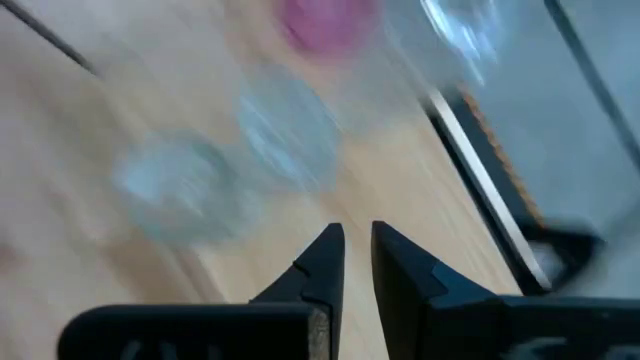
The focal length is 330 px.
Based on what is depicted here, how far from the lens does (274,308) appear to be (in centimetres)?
3.5

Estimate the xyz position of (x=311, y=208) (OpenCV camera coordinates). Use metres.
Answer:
(-0.011, 0.020, 0.232)

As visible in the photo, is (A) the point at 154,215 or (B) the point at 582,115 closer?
(A) the point at 154,215

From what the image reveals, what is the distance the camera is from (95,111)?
0.820ft

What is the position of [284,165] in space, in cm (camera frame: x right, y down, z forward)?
(-3.0, -1.1, 23.0)

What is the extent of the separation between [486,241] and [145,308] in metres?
0.266

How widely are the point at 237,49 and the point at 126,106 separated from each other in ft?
0.275

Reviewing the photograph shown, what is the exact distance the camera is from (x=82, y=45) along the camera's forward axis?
0.825 ft

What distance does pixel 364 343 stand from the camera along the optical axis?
233 mm

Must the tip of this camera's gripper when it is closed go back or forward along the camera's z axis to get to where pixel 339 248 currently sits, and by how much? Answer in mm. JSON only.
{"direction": "back", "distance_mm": 25}

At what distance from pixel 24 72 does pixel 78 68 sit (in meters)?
0.036

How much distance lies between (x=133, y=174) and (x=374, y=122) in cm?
19.1

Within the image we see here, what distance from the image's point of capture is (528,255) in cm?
29.4

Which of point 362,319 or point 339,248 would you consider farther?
point 362,319

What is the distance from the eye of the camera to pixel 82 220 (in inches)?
9.57

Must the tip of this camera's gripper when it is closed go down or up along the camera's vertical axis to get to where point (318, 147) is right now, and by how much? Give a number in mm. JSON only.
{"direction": "up", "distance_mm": 43}

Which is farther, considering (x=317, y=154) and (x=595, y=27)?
(x=595, y=27)

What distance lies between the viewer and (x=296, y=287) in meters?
0.063

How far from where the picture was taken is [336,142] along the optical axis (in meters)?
0.238

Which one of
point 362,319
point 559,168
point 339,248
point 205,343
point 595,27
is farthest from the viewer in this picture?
point 595,27

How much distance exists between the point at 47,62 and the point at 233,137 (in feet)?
0.532

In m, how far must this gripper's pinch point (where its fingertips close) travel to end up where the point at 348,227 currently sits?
0.128

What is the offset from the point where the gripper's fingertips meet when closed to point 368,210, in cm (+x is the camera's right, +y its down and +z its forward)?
(1.9, 0.3, 13.0)

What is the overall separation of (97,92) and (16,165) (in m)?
0.077

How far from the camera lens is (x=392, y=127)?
0.247 metres

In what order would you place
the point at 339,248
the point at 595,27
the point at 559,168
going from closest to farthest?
the point at 339,248 < the point at 559,168 < the point at 595,27

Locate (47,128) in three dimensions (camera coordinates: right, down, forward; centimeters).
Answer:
(-21.2, -4.0, 24.3)
